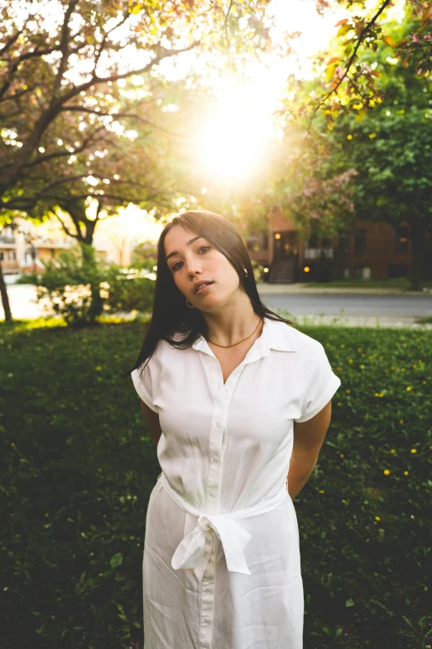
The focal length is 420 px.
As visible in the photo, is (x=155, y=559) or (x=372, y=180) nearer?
(x=155, y=559)

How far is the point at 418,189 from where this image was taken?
691 inches

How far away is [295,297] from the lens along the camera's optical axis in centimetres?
2148

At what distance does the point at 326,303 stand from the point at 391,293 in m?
5.29

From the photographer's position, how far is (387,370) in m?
6.08

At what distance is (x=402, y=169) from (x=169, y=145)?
13.7 m

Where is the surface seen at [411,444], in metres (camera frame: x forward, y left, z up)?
(4.38, -2.02, -1.24)

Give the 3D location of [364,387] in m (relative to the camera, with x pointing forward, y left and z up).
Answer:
(5.54, -1.94, -0.82)

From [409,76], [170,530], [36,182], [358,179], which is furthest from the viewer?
[358,179]

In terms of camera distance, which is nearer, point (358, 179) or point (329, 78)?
point (329, 78)

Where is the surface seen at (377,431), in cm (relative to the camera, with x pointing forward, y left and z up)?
(468, -178, -118)

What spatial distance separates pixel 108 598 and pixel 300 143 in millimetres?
4814

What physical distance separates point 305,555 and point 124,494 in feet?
5.50

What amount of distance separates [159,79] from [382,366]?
6342 mm

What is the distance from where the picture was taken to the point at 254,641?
62.0 inches

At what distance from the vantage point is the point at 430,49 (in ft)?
9.63

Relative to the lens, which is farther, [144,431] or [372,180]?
[372,180]

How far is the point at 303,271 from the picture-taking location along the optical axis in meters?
34.4

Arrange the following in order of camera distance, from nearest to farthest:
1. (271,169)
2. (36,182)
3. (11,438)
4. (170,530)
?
1. (170,530)
2. (11,438)
3. (271,169)
4. (36,182)

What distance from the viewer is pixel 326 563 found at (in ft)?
10.4

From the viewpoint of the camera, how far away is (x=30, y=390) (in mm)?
6078

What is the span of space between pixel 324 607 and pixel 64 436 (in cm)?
323

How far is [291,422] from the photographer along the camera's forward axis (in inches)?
60.6
